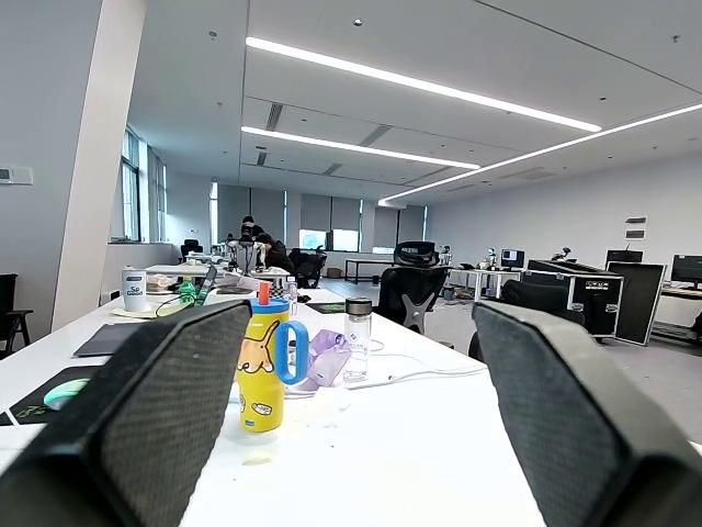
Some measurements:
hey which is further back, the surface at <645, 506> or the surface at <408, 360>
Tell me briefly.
the surface at <408, 360>
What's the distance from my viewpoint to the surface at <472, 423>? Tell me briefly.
About 584 millimetres.
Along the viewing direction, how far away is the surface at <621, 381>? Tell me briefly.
Roughly 56 millimetres.
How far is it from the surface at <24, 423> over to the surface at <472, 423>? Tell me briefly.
723 millimetres
